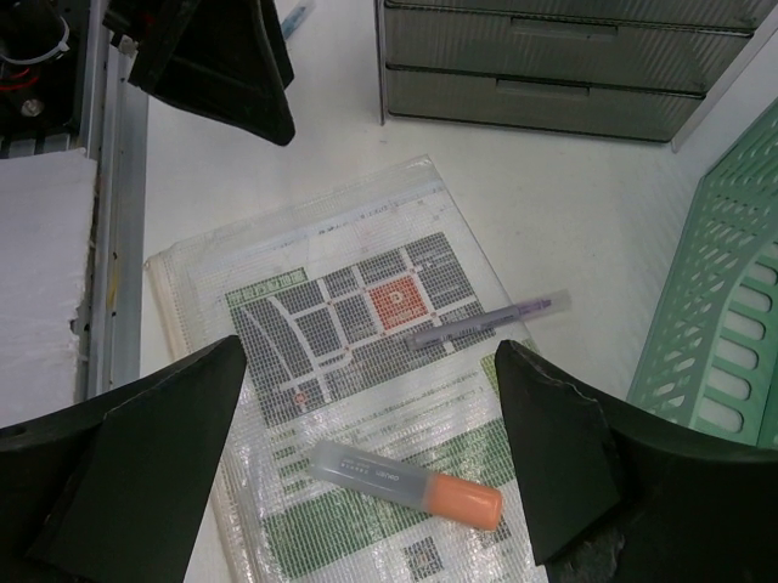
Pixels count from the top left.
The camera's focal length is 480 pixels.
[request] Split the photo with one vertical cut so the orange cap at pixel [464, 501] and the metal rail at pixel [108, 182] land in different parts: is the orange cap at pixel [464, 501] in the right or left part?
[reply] Right
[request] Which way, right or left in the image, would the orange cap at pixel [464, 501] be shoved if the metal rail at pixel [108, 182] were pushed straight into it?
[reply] Right
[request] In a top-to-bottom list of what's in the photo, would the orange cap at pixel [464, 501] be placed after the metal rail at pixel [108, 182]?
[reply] Yes
